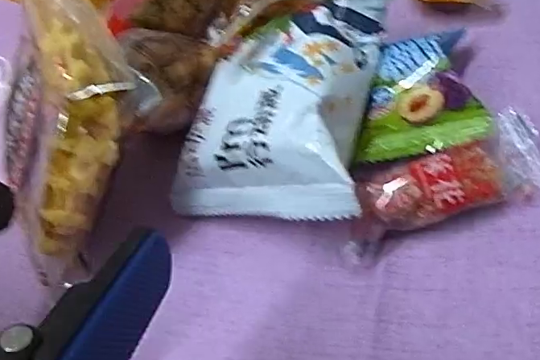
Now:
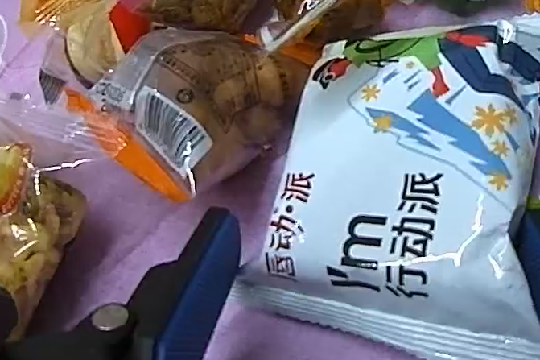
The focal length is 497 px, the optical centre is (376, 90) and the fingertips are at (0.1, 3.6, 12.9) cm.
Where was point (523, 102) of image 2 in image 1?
[354, 43]
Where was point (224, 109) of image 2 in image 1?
[174, 80]
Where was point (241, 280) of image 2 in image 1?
[175, 193]
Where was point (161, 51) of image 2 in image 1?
[133, 40]
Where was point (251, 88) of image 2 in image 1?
[195, 70]
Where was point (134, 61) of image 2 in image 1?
[121, 49]
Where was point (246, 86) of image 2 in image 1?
[191, 67]
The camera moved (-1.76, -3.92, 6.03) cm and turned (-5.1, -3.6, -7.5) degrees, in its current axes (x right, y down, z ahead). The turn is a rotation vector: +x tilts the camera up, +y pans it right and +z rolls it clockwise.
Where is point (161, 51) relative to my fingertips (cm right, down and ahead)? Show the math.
In image 1: (133, 40)
Lens distortion: too large to triangulate
Depth by eye ≈ 12.9 cm
Right of the camera ≈ -6.0 cm
Down from the camera ≈ -1.1 cm
Offset = (right, down, depth) − fingertips = (-6.0, -1.1, 12.9) − (0.1, 3.6, 12.9) = (-6.1, -4.7, 0.0) cm
Between the fingers? no
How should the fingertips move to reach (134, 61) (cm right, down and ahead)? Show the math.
In image 1: (121, 49)
Lens distortion: too large to triangulate
Depth by eye ≈ 12.7 cm
Right of the camera ≈ -6.7 cm
Down from the camera ≈ -0.8 cm
Offset = (right, down, depth) − fingertips = (-6.7, -0.8, 12.7) − (0.1, 3.6, 12.9) = (-6.8, -4.4, -0.2) cm
Between the fingers? no
